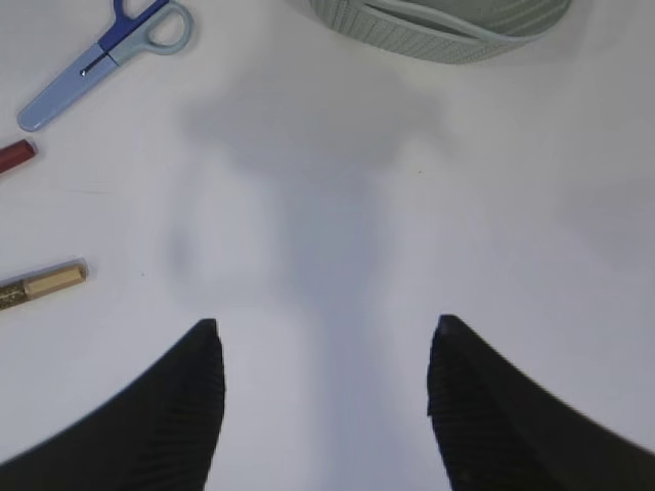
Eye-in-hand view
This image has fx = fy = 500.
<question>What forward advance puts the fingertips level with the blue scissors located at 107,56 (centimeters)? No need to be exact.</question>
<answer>23</answer>
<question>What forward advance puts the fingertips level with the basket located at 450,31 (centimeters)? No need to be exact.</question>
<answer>18</answer>
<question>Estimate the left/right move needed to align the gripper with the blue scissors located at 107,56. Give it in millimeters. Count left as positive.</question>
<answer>128</answer>
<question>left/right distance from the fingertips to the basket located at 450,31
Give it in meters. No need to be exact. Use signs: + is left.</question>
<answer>-0.07</answer>
